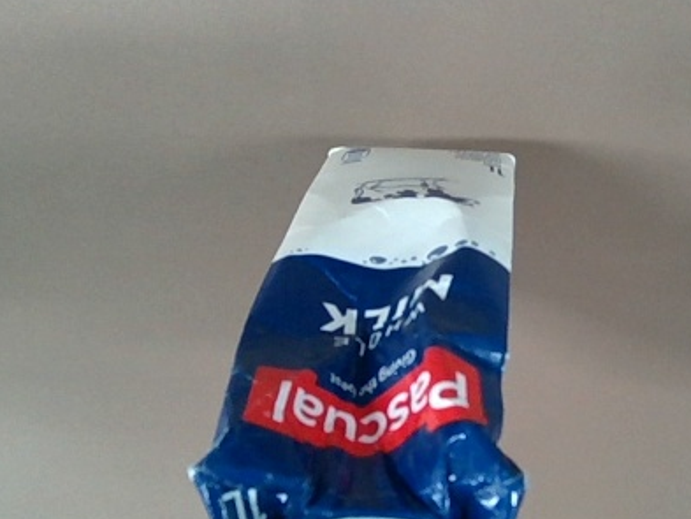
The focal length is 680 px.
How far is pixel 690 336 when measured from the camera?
1.101ft

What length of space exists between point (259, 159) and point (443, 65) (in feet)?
0.358

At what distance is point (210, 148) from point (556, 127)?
17.9cm

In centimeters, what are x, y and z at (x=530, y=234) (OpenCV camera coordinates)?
(9.4, -1.2, 33.9)

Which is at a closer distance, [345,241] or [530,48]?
[345,241]

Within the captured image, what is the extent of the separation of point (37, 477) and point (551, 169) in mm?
465

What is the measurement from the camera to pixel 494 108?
1.041 ft

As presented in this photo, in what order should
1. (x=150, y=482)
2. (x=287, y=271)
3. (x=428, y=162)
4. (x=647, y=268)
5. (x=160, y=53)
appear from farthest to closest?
(x=150, y=482), (x=160, y=53), (x=647, y=268), (x=428, y=162), (x=287, y=271)

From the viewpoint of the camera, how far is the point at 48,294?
0.458 m

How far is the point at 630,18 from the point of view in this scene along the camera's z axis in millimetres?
282

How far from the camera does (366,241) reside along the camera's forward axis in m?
0.189

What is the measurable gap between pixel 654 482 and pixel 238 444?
0.344 metres

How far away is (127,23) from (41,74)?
2.45 inches

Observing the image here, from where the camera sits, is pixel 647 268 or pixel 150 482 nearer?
pixel 647 268

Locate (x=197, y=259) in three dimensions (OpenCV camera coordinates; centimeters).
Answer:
(-8.4, 0.1, 41.0)

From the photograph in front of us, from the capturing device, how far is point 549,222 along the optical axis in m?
0.333

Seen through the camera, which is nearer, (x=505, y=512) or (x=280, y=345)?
(x=505, y=512)

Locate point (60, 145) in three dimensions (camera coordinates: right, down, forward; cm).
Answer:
(-15.4, -6.1, 40.3)

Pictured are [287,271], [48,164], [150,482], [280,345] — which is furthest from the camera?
[150,482]

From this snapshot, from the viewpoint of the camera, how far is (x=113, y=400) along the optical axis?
1.598 feet

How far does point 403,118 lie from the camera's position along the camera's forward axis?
33.4cm

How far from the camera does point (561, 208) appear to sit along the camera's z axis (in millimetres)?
328

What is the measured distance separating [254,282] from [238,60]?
12.3 centimetres
